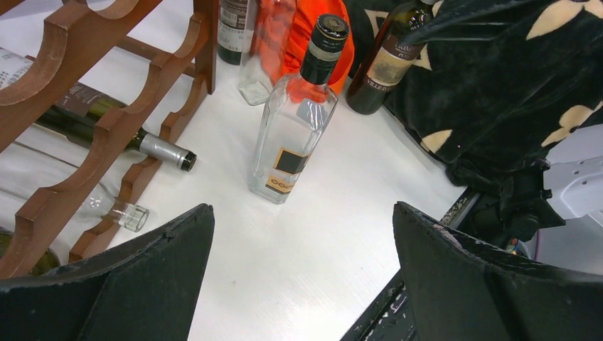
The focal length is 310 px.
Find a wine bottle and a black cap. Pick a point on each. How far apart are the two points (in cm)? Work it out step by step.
Wine bottle: at (392, 55), depth ≈ 47.9 cm
Black cap: at (331, 28), depth ≈ 24.2 cm
Difference in the image plane ≈ 13.4 cm
Depth difference = 47.9 - 24.2 = 23.7 cm
Total distance = √(difference in the image plane² + depth difference²) = √(13.4² + 23.7²) = 27.2 cm
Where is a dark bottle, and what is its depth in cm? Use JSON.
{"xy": [233, 42], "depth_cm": 52.7}
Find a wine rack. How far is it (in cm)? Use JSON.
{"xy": [84, 31], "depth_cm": 20.9}
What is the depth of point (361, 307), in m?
0.421
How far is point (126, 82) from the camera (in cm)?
49.1
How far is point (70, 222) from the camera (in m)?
0.345
